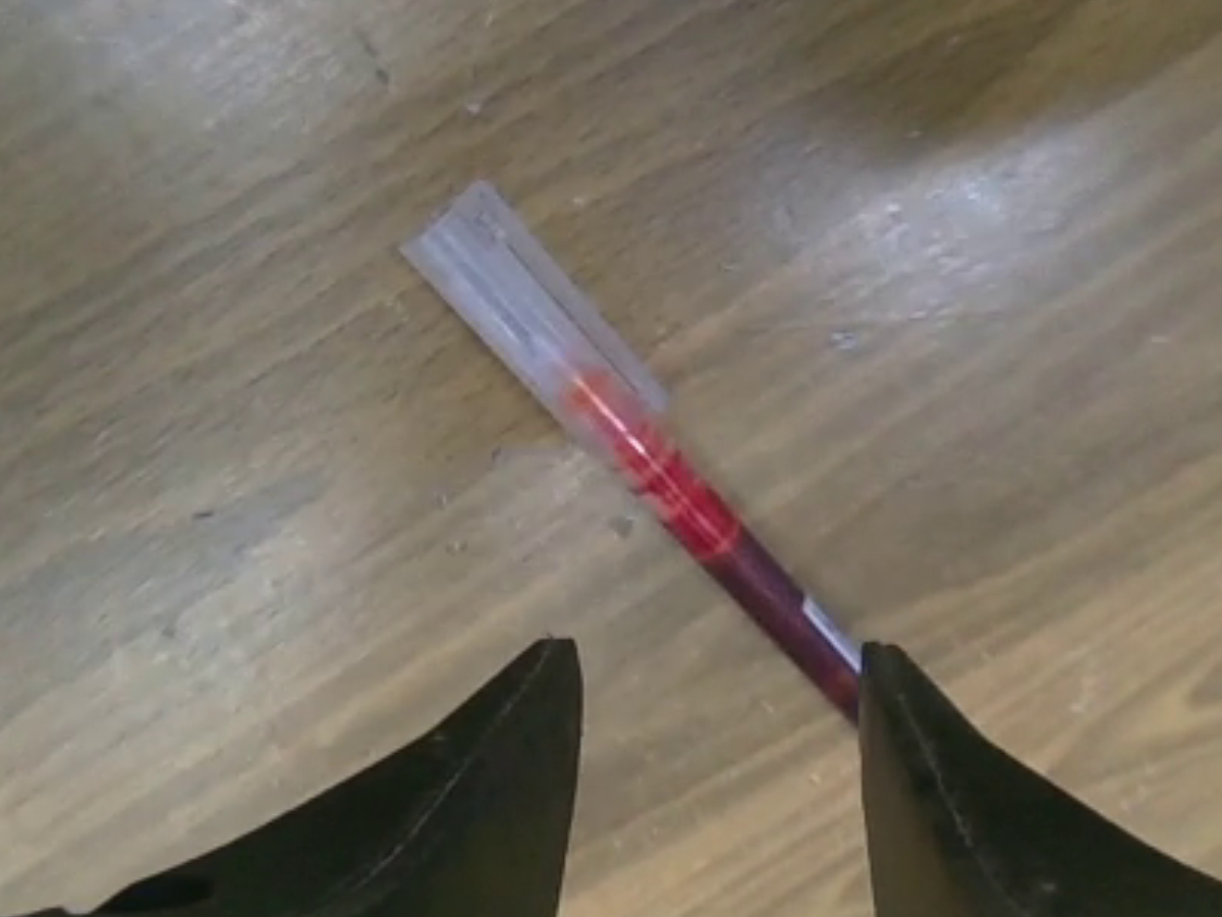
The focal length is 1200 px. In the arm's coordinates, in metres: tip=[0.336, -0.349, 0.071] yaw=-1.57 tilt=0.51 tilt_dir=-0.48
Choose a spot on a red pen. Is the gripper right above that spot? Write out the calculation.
Red pen: at (478, 258)
Where the gripper would land: (653, 513)
Gap right in the picture: about -0.023 m
Gap up in the picture: about 0.042 m
Picture right, in the arm's axes = (cos(yaw), sin(yaw)) = (cos(-1.57), sin(-1.57)) = (0.001, -1.000)
Picture up, in the arm's axes = (-sin(yaw), cos(yaw)) = (1.000, 0.001)
Move = gap right * picture right + gap up * picture up = -0.023 * (0.001, -1.000) + 0.042 * (1.000, 0.001) = (0.042, 0.023) m
Goal = tip + move = (0.336, -0.349) + (0.042, 0.023) = (0.378, -0.326) m
Distance to move = sqrt(0.042^2 + 0.023^2) = 0.048 m
Lined up (within 0.02 m)? 0.048 >= 0.02, so no
